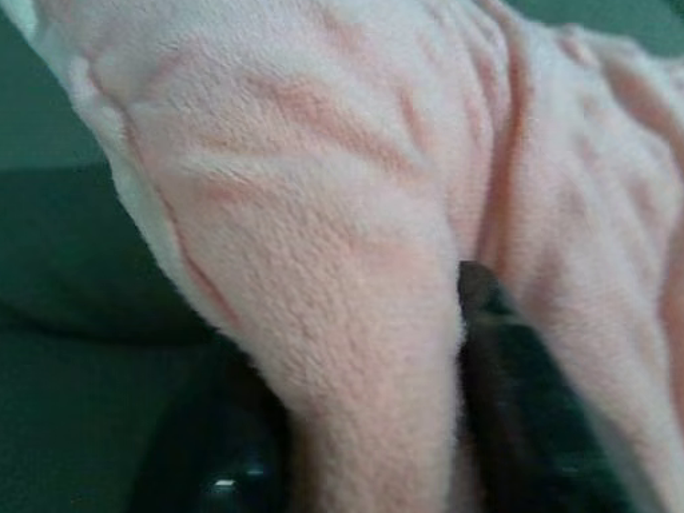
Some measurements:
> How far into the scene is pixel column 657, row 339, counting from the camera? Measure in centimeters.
10.2 cm
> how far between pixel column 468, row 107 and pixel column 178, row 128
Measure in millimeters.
67 mm
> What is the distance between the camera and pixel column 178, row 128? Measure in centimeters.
7.0 cm
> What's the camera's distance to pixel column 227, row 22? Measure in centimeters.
8.2 cm
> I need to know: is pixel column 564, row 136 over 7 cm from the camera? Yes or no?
yes
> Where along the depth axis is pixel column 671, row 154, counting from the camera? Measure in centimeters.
14.3 cm
